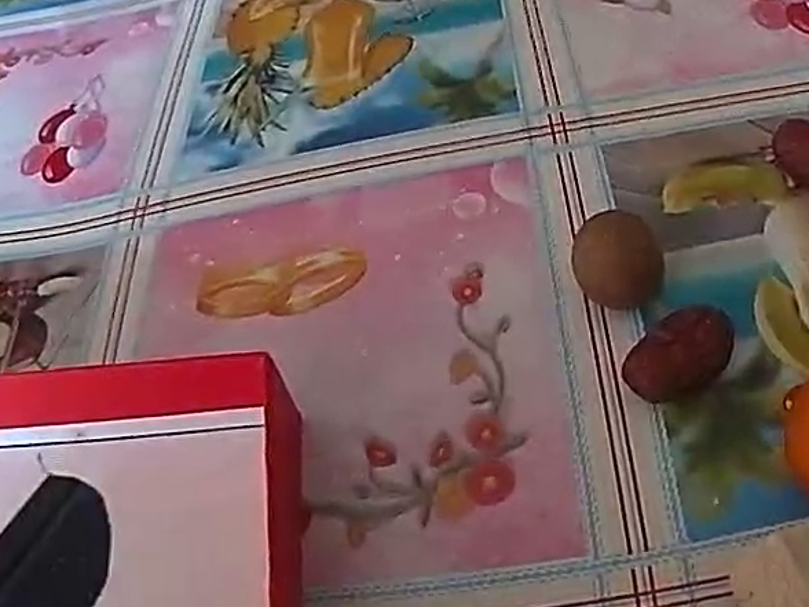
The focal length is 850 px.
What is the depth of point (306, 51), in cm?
31.0
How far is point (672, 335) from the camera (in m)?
0.189
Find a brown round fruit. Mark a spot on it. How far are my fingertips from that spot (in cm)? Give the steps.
Where the fingertips would meet: pixel (461, 466), depth ≈ 13.1 cm
Brown round fruit: pixel (612, 253), depth ≈ 19.9 cm
Forward = object depth - fingertip depth = 19.9 - 13.1 = 6.8 cm
Right of the fingertips ≈ 3.6 cm
Down from the fingertips ≈ -3.3 cm
Total distance = √(forward² + right² + down²) = √(6.8² + 3.6² + (-3.3)²) = 8.4 cm
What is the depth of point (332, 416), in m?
0.208
